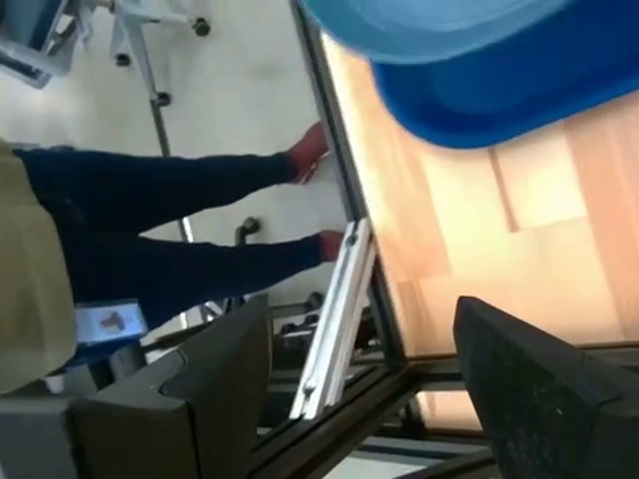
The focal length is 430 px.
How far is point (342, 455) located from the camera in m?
0.24

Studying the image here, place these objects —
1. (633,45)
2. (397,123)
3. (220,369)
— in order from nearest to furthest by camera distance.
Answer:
(220,369) < (633,45) < (397,123)

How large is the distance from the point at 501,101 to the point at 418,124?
0.167ft

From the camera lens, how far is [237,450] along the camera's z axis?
0.08 metres

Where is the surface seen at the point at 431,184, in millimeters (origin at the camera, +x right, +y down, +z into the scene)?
(78, -38, 298)

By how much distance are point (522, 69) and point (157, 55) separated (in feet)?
7.35

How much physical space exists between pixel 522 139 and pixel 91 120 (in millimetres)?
2905

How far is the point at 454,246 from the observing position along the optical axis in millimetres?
294

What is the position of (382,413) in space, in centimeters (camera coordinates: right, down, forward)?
(4.0, 11.1, 27.4)

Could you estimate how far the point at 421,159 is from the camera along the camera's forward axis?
0.987 ft

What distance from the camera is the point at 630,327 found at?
0.23 metres

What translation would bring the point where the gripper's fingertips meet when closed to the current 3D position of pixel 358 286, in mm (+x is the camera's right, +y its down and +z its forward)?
(16, 15, 212)

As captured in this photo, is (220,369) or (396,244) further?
(396,244)

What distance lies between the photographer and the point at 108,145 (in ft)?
8.40

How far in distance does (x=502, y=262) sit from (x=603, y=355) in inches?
2.97

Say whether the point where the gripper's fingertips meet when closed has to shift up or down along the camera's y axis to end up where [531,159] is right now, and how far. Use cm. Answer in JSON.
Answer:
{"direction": "up", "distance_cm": 6.8}

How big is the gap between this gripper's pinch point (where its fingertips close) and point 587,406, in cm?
5.6

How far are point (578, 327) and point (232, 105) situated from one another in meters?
1.77

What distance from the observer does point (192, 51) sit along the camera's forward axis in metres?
1.95

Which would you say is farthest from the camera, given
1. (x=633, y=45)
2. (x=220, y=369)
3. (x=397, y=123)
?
(x=397, y=123)

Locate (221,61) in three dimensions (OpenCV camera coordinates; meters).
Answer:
(-0.411, -0.748, 1.835)

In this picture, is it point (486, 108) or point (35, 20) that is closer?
point (486, 108)

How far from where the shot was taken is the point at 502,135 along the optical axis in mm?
251

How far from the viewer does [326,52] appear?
1.115 feet

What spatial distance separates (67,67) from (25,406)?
6.671ft

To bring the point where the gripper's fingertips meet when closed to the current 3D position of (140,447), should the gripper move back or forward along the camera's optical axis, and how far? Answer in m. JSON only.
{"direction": "back", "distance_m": 0.062}

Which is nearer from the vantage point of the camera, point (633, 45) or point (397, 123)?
point (633, 45)
